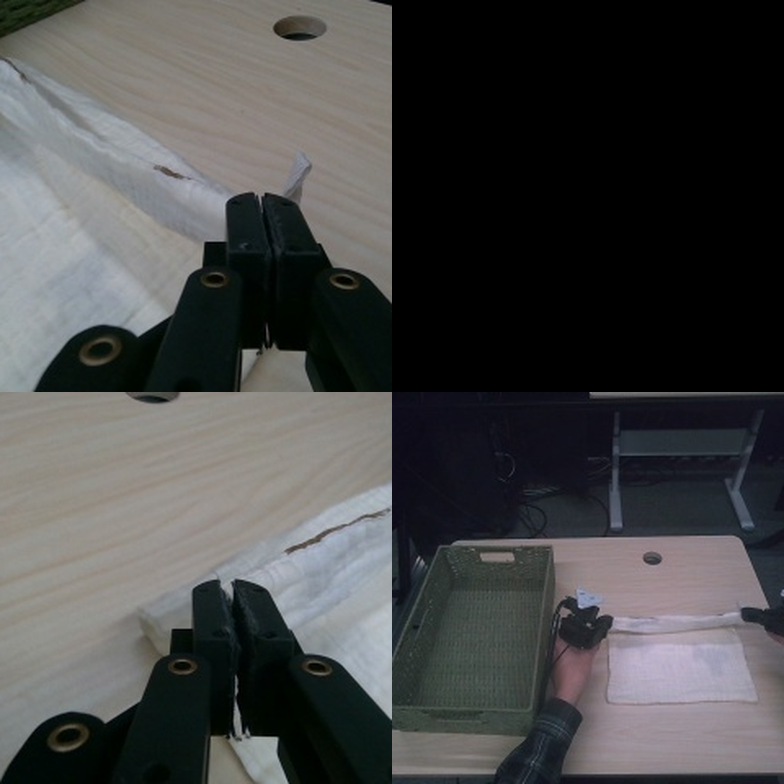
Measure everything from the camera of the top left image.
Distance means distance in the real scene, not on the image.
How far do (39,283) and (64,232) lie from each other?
0.032 meters

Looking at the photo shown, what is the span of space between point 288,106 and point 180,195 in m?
0.140

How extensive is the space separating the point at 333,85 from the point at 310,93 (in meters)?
0.020

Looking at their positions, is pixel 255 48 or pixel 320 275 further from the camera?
pixel 255 48

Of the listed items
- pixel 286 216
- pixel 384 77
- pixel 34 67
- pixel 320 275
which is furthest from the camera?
pixel 34 67

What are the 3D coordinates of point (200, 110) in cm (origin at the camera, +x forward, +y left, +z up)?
(26.8, -0.4, 6.5)

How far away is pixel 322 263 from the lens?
0.073 metres

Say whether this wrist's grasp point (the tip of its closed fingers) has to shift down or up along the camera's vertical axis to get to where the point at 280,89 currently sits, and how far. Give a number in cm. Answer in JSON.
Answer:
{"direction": "up", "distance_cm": 9.1}

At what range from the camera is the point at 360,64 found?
27.5 centimetres

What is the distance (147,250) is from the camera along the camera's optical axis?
0.199 m

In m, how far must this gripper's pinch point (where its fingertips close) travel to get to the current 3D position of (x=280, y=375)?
0.080

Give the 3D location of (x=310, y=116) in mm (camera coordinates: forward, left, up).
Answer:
(246, -82, 56)

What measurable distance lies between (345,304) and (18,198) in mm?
227

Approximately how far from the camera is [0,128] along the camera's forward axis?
290 millimetres

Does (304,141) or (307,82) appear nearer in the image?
(304,141)

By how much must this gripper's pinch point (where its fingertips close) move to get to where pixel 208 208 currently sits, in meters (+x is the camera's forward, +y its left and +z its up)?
(0.035, 0.012, 0.004)

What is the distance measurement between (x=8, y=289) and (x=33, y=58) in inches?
9.85

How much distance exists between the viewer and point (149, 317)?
0.175m

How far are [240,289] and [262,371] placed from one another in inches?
4.09

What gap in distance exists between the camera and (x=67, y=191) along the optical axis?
0.235 m

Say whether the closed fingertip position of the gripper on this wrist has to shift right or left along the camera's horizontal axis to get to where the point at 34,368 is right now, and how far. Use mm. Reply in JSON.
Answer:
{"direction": "left", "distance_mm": 91}

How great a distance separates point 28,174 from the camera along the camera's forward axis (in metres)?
0.251

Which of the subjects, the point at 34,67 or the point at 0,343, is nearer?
the point at 0,343

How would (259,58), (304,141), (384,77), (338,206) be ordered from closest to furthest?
(338,206)
(304,141)
(384,77)
(259,58)

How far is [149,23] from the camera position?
366 millimetres

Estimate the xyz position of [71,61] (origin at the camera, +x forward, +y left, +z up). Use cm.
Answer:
(34.1, 11.6, 12.6)

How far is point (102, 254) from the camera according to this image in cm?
20.2
